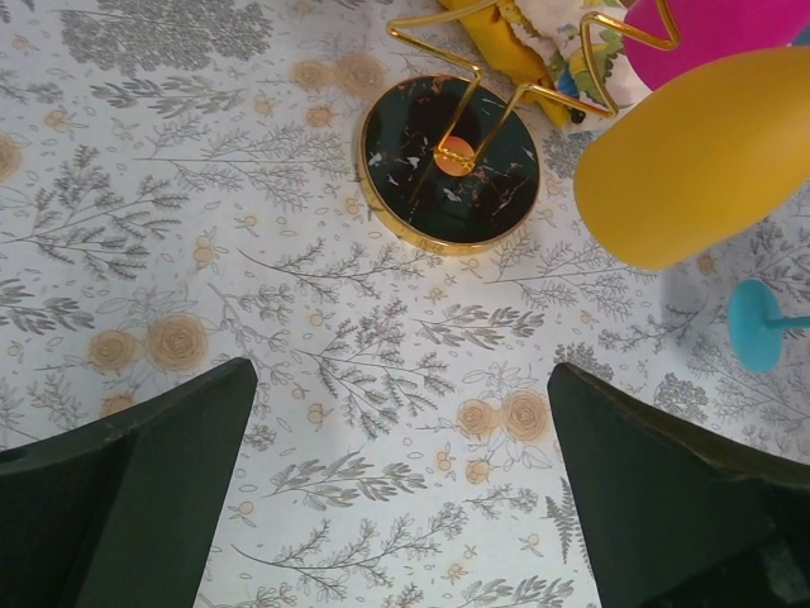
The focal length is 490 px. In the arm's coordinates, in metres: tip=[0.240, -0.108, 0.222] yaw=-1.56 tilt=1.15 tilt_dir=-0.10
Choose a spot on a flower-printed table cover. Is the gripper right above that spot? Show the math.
Flower-printed table cover: pixel (190, 228)
Spot straight below the gripper: (325, 411)
Gap right in the image ~ -0.104 m
Gap up in the image ~ 0.127 m
Image right, in the arm's axes = (cos(yaw), sin(yaw)) = (cos(-1.56), sin(-1.56)) = (0.011, -1.000)
Image up, in the arm's axes = (-sin(yaw), cos(yaw)) = (1.000, 0.011)
Move = gap right * image right + gap up * image up = -0.104 * (0.011, -1.000) + 0.127 * (1.000, 0.011) = (0.126, 0.105) m
Goal = tip + move = (0.240, -0.108) + (0.126, 0.105) = (0.366, -0.003) m
Length of the move = sqrt(0.126**2 + 0.105**2) = 0.164 m
Lined up (within 0.02 m)? 0.164 >= 0.02, so no
